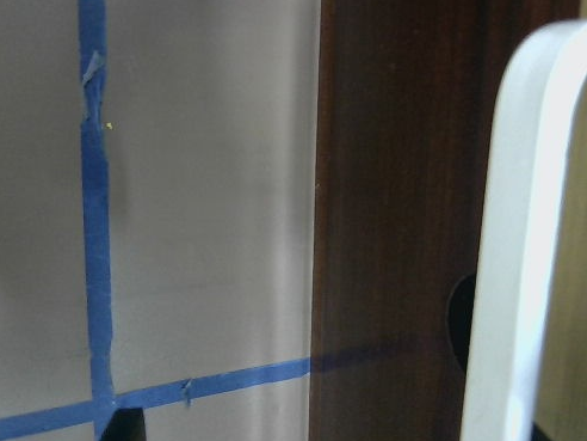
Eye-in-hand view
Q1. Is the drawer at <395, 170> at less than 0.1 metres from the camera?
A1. nope

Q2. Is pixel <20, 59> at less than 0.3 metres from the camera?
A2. yep

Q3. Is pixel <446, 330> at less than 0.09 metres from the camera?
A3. nope

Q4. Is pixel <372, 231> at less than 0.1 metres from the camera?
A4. nope

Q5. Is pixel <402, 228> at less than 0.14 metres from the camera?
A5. nope

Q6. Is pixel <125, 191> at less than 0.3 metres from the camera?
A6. yep

